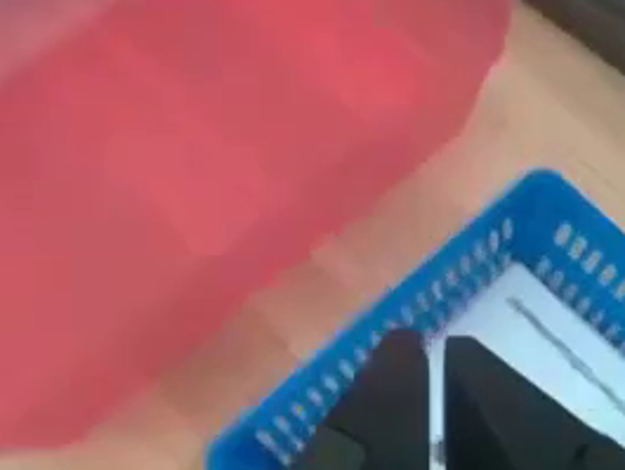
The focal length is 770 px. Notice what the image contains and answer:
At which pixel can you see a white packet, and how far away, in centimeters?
(574, 371), 26.8 centimeters

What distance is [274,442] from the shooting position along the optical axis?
0.25m

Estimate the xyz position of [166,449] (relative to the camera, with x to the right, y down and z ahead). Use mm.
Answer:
(-55, 82, 295)

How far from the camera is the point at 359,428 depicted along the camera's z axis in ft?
0.25

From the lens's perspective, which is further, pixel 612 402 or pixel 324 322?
pixel 324 322

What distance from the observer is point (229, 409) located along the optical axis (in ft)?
0.98

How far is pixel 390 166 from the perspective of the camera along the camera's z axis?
1.030 feet

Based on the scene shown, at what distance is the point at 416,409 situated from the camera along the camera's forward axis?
0.08 meters

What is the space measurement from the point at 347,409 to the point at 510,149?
0.892ft

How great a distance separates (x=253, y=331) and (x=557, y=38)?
194 mm

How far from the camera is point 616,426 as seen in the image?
0.26 m

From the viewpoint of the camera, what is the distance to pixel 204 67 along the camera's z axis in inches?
14.50

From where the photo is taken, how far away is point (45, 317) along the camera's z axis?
1.062 ft

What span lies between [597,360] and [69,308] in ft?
0.69

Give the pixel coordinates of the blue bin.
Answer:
(564, 312)

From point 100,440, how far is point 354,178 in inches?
5.56

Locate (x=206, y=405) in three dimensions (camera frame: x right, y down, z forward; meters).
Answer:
(-0.040, 0.066, 0.301)

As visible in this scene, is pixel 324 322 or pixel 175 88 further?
pixel 175 88
